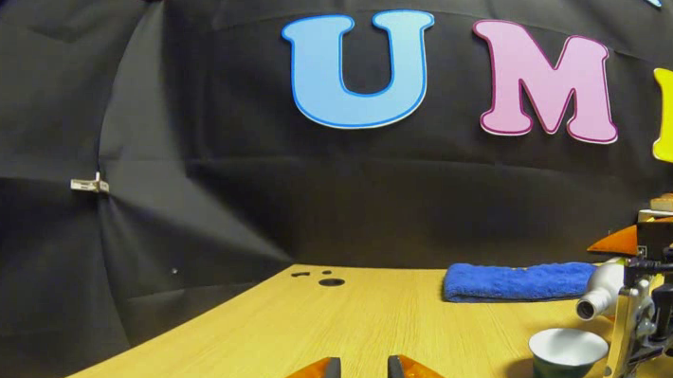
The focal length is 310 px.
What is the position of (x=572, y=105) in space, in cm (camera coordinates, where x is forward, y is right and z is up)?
(51.7, 52.8, 23.9)

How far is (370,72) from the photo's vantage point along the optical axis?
61.9cm

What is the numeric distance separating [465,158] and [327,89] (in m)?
0.346

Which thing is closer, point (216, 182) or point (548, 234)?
point (548, 234)

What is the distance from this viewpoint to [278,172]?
0.709m

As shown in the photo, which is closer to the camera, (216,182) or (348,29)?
(348,29)

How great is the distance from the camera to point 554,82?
20.46 inches

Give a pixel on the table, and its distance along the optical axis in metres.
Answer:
(366, 318), 0.419 metres

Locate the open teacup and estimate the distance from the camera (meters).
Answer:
(566, 354), 0.189 meters

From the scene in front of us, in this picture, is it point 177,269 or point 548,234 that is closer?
point 548,234

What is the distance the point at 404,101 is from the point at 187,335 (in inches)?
24.40

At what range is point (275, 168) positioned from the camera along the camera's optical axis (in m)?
0.708

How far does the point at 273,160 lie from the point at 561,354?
26.79 inches

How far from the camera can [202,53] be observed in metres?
0.686

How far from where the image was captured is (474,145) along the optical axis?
0.602 m

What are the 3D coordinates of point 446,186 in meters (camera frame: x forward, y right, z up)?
(0.631, 0.240, 0.010)

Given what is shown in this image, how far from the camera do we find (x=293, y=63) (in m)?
0.643

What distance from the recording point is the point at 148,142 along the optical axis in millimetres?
638

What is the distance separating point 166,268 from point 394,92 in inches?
27.57
